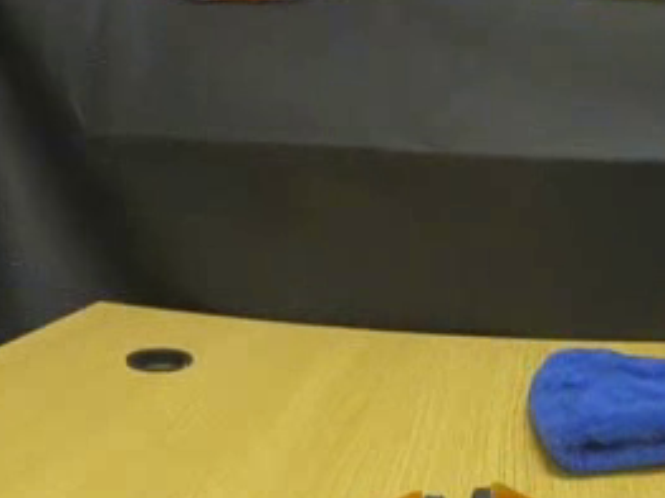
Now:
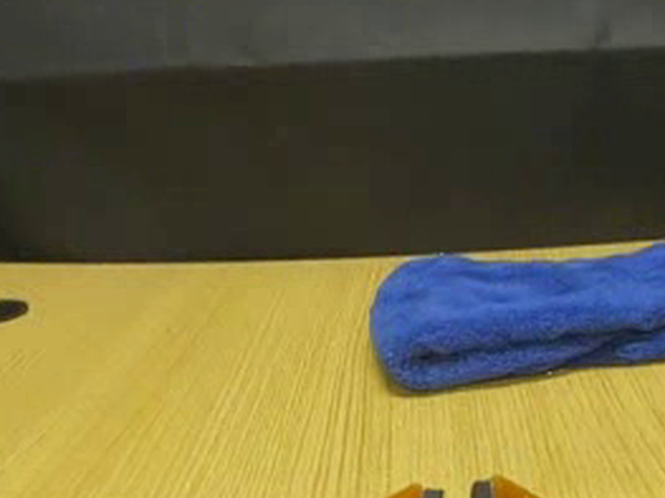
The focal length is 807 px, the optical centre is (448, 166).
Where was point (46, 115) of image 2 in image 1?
[219, 175]
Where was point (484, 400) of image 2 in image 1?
[636, 486]
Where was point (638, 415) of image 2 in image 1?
out of view
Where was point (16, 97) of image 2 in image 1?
[190, 155]
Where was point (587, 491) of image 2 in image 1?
out of view
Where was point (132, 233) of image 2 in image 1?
[292, 295]
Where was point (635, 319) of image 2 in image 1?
out of view
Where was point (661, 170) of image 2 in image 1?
out of view
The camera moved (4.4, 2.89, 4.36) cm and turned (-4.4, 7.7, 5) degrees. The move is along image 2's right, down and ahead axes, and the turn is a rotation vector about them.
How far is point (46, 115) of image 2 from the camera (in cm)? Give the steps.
In image 1: (219, 175)
Lens distortion: too large to triangulate
Depth ≈ 63.8 cm
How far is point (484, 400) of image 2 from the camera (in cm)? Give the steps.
In image 1: (636, 486)
Lens distortion: too large to triangulate
Depth ≈ 37.6 cm
